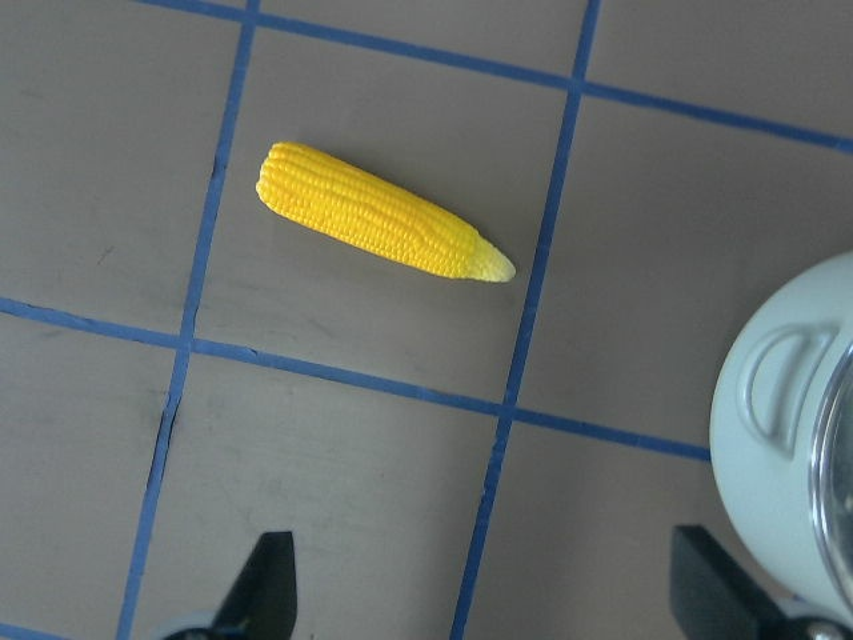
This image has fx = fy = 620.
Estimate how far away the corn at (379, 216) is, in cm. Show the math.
Real size ≈ 18.3 cm
Edge pixels: (261, 167), (513, 272)
Apparent size = √((513 - 261)² + (272 - 167)²) = 273 px
Depth = focal length · real size / apparent size = 620 · 18.3 / 273 = 41.6 cm
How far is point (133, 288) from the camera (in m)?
0.446
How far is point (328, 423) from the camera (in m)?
0.448
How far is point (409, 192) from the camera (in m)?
0.409
